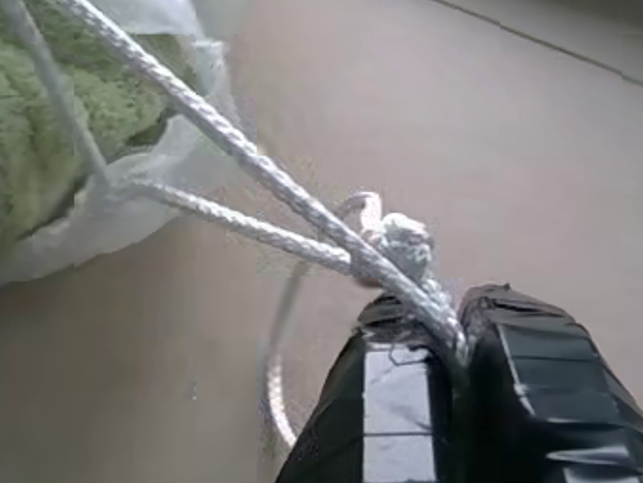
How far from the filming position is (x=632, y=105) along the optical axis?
240 mm

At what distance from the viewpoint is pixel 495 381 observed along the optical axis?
0.233 ft

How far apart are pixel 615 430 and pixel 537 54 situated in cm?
22.6

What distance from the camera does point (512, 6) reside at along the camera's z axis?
29.5 cm

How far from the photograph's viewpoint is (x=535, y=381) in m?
0.067

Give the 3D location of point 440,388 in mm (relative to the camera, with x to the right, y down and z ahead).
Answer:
(11, 14, 72)

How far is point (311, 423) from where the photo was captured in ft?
0.236

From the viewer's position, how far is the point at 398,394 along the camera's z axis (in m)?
0.068

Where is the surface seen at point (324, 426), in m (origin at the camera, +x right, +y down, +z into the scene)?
(0.000, 0.017, 0.068)

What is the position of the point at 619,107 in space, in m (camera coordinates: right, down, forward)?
(0.097, -0.044, 0.240)

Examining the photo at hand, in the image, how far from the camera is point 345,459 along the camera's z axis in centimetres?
6.3

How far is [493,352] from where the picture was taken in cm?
7.3

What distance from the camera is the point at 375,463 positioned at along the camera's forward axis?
0.062 m
